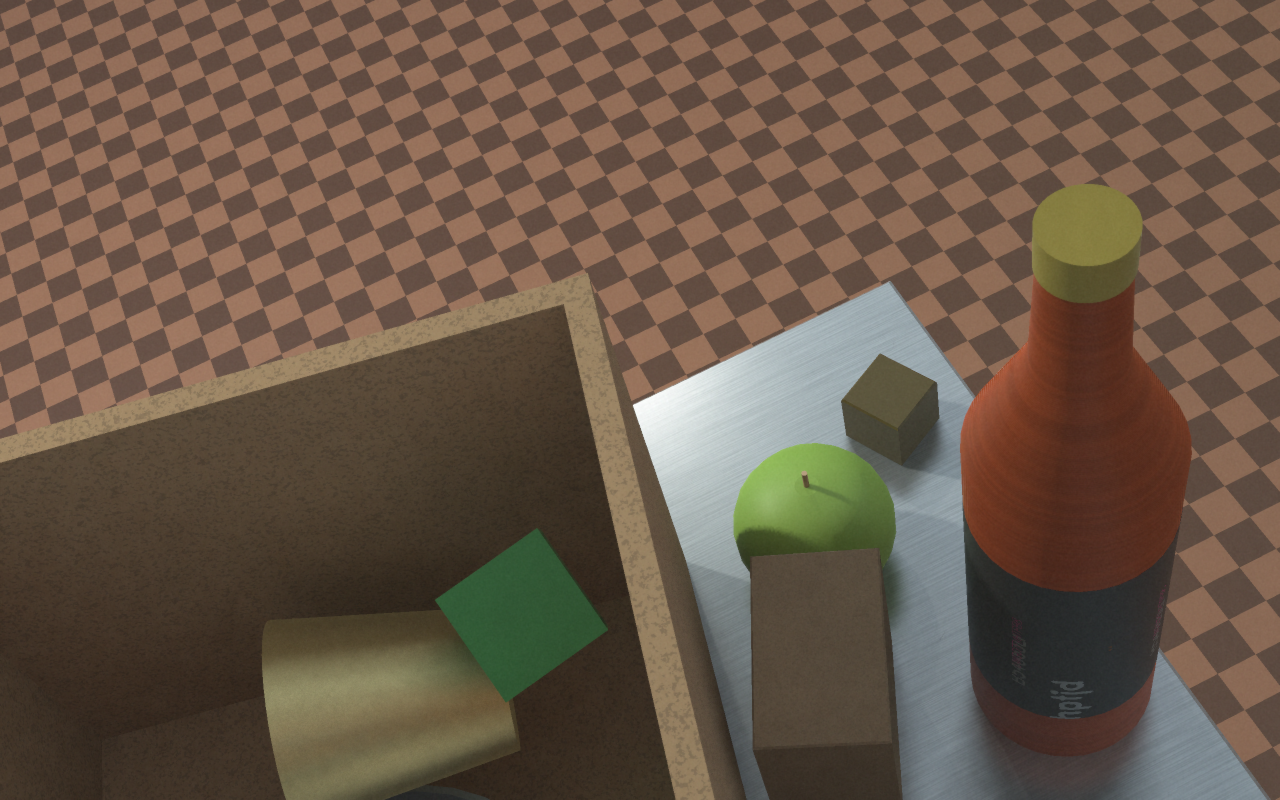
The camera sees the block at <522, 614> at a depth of 59.3cm.
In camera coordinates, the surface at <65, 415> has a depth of 199.2cm.
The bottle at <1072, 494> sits 51.8cm from the camera.
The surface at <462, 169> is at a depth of 210.1cm.
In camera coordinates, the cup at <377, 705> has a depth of 62.5cm.
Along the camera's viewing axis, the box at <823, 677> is 62.3cm out.
